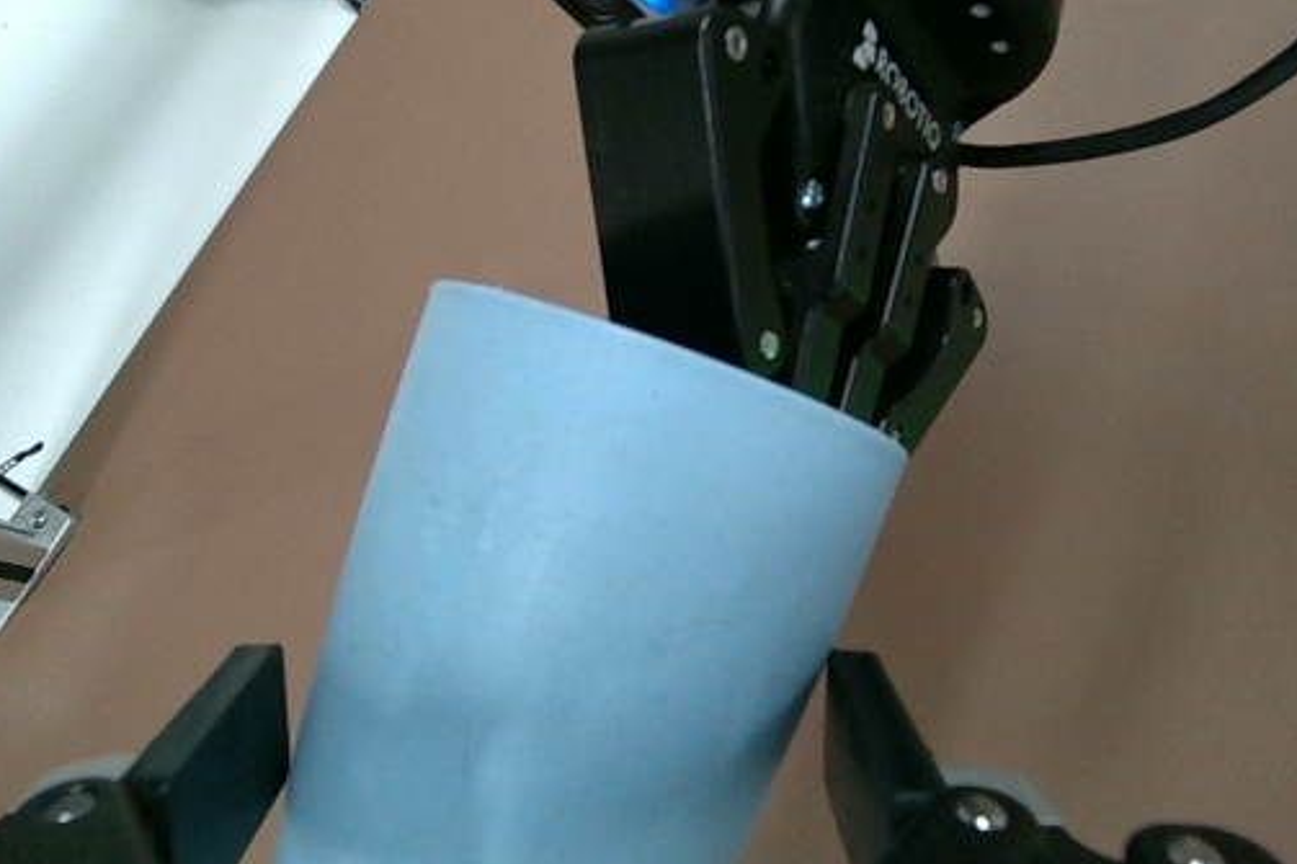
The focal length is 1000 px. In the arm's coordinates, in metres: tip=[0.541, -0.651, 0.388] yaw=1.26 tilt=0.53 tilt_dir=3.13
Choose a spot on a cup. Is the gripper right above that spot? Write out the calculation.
Cup: pixel (555, 615)
Spot straight below the gripper: (551, 716)
Offset right in the image ≈ 0.011 m
Offset up in the image ≈ 0.010 m
Image right, in the arm's axes = (cos(yaw), sin(yaw)) = (cos(1.26), sin(1.26)) = (0.306, 0.952)
Image up, in the arm's axes = (-sin(yaw), cos(yaw)) = (-0.952, 0.306)
Move = offset right × image right + offset up × image up = 0.011 × (0.306, 0.952) + 0.010 × (-0.952, 0.306) = (-0.006, 0.014) m
Goal = tip + move = (0.541, -0.651) + (-0.006, 0.014) = (0.535, -0.637) m
Distance to move = √((-0.006)² + 0.014²) = 0.015 m
Lined up (within 0.02 m)? 0.015 < 0.02, so yes
